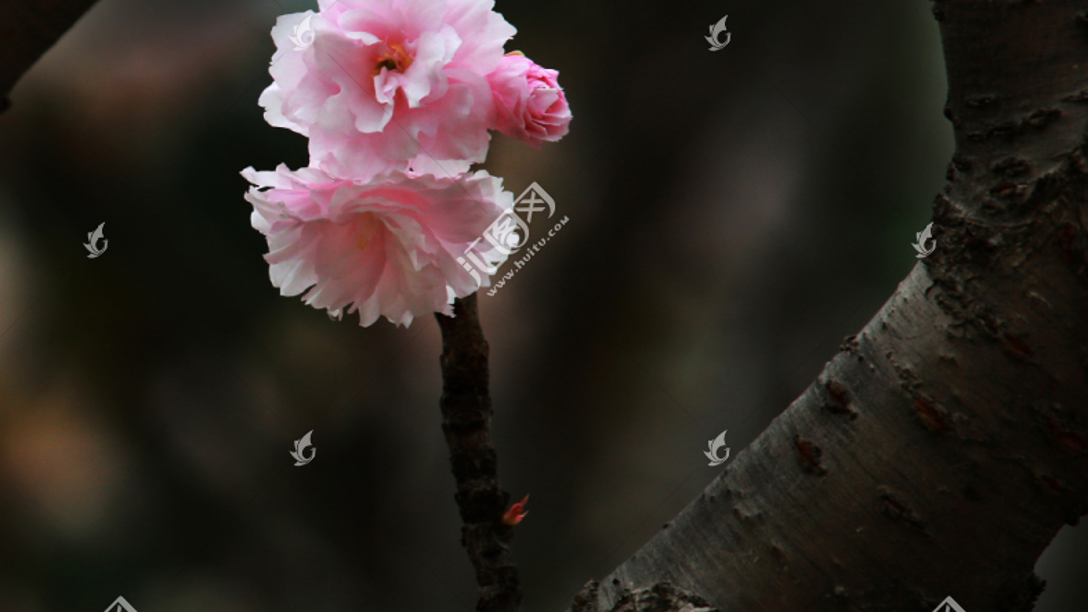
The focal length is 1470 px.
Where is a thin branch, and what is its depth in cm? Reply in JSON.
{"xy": [464, 322], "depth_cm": 27.4}
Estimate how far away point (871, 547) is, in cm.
20.2
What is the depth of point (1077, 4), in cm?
21.0
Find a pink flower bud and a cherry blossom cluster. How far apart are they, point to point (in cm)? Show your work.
Pink flower bud: pixel (529, 101), depth: about 24.2 cm
Cherry blossom cluster: pixel (392, 134), depth: about 23.5 cm
Difference in the image plane: about 2.3 cm
Depth difference = 24.2 - 23.5 = 0.7 cm
Straight-line distance = sqrt(difference in the image plane^2 + depth difference^2) = sqrt(2.3^2 + 0.7^2) = 2.4 cm
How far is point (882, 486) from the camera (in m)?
0.203
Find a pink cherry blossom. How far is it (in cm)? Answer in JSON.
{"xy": [373, 238], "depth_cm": 24.5}
